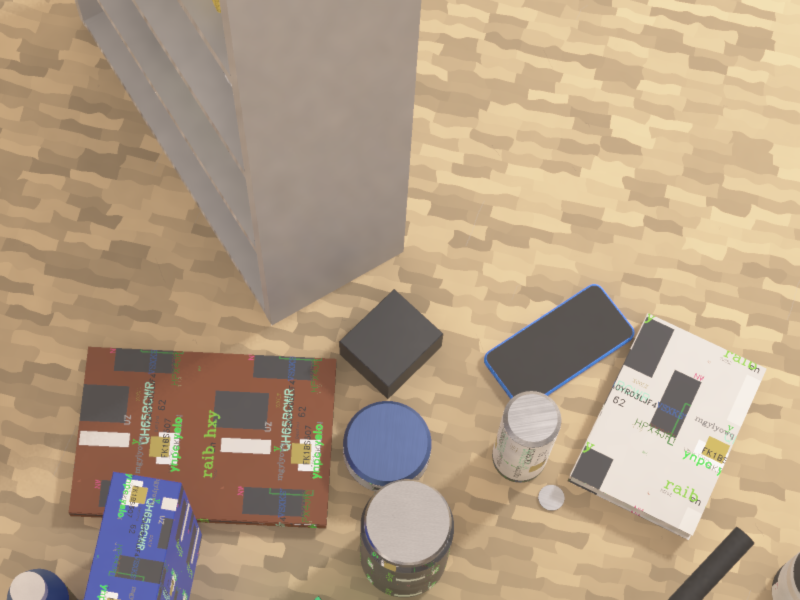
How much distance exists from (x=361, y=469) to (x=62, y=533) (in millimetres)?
292

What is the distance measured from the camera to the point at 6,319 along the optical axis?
163.6cm

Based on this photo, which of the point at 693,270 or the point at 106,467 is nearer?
the point at 106,467

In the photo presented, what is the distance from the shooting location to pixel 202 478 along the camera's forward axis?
1570 millimetres

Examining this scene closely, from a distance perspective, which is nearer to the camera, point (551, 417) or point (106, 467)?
point (551, 417)

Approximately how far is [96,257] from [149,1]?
0.359 meters

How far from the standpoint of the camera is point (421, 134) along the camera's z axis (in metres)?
1.721

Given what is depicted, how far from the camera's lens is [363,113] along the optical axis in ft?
4.367

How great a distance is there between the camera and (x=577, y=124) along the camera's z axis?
1.730 meters

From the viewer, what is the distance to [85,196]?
1686 mm

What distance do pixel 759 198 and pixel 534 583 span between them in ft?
1.555

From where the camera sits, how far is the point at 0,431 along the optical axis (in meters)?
1.594

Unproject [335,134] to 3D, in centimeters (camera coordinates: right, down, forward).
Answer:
(-5.3, -13.5, 133.6)

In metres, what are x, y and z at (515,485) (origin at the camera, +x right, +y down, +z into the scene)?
(0.112, 0.180, 1.588)

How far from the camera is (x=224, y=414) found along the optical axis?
1.593m

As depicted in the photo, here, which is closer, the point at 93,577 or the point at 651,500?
the point at 93,577

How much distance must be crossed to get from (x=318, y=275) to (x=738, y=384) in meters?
0.427
